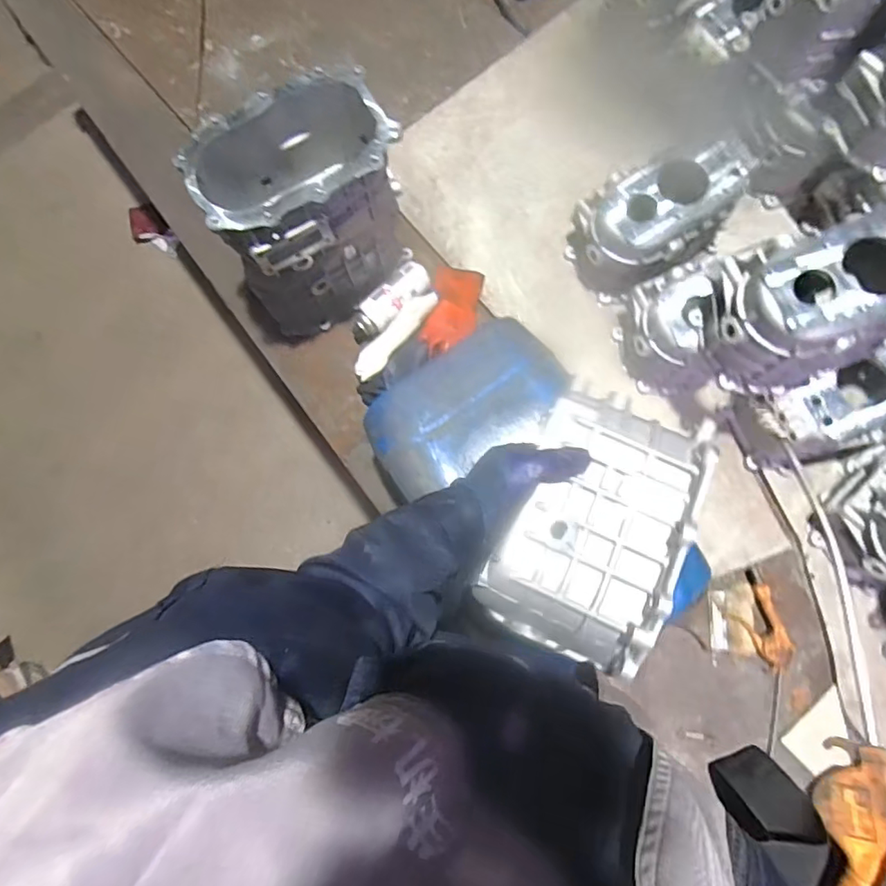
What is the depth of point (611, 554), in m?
0.502
